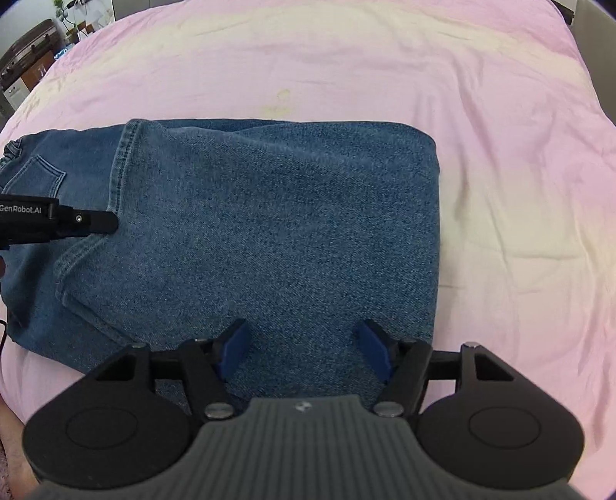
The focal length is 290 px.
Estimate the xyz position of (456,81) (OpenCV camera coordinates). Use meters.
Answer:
(0.186, -0.223, 0.273)

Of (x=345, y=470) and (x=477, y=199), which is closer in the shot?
(x=345, y=470)

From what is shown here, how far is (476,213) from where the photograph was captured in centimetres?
19.9

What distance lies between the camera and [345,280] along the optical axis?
147mm

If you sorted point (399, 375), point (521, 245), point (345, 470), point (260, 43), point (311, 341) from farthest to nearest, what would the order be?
point (260, 43)
point (521, 245)
point (311, 341)
point (399, 375)
point (345, 470)

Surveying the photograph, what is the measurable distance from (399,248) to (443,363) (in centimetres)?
7.9

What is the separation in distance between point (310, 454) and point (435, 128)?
28.9 cm

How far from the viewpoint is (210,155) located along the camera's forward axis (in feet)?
0.574

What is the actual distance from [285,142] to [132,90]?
392 mm

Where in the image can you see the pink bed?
[385,69]

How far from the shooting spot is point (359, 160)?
6.47 inches

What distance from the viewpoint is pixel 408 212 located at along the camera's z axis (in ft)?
0.512

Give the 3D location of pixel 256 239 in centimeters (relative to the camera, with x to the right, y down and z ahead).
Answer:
(-2.8, -1.1, 15.6)

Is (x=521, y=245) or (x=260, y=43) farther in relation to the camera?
(x=260, y=43)

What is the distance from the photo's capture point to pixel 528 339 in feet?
0.510

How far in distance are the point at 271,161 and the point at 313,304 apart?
0.088 m

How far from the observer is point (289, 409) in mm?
57

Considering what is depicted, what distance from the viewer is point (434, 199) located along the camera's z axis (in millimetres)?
162
